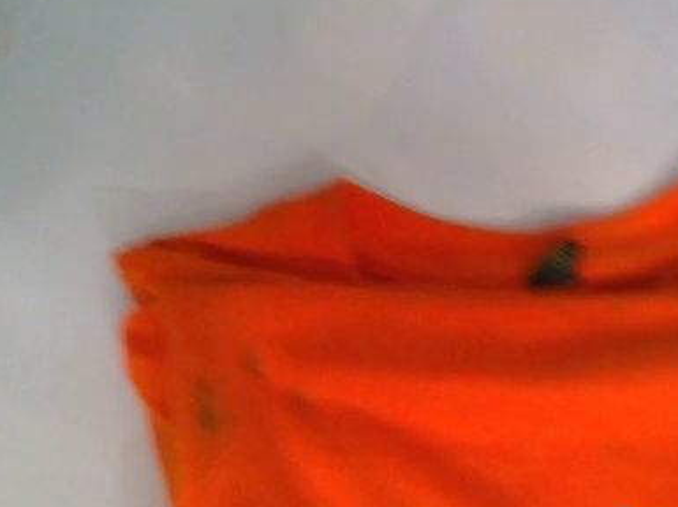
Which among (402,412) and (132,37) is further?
(132,37)

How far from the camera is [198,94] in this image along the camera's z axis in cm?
21.9

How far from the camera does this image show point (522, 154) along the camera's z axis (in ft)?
0.768

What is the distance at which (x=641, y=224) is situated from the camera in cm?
23.2

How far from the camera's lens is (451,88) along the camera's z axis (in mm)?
234

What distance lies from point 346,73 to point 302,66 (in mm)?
14

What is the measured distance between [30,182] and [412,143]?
11.6 centimetres

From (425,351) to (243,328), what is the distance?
5.1 cm

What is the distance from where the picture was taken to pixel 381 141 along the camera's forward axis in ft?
0.742

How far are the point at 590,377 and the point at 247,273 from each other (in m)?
0.104

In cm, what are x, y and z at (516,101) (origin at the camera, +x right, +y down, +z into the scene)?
(6.1, -5.2, 23.7)

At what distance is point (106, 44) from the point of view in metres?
0.217

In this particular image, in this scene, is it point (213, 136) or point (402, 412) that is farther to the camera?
point (213, 136)

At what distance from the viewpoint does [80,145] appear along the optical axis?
210 mm

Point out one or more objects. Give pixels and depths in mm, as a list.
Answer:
- orange t-shirt (529, 404): 194 mm

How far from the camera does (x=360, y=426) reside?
18.9 cm

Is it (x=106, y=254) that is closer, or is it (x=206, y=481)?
(x=206, y=481)

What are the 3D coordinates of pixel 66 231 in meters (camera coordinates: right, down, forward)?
(-0.078, -0.006, 0.205)
